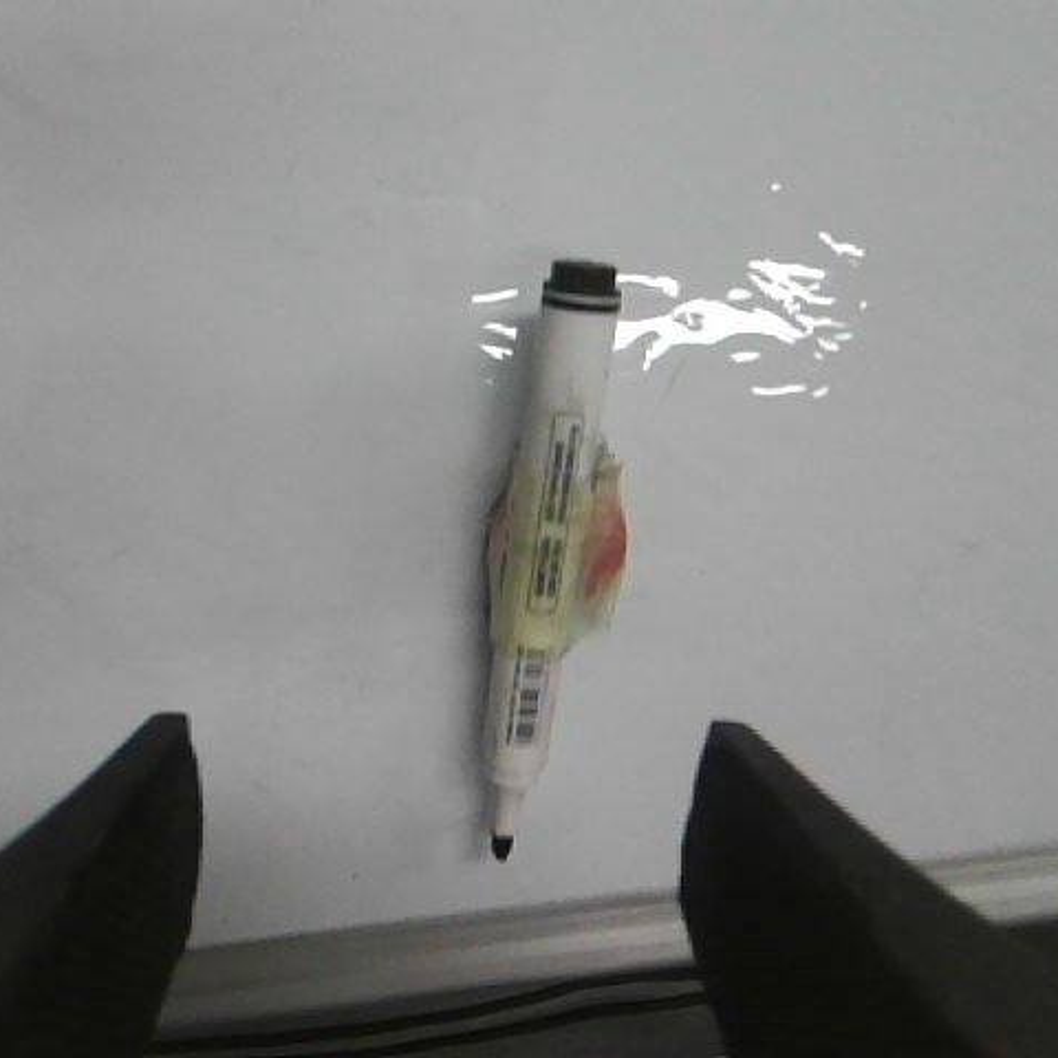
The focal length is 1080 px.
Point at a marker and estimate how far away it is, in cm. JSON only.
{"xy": [558, 519], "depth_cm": 21.7}
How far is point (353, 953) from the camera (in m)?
0.266
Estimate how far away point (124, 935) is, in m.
0.091
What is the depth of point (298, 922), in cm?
26.5
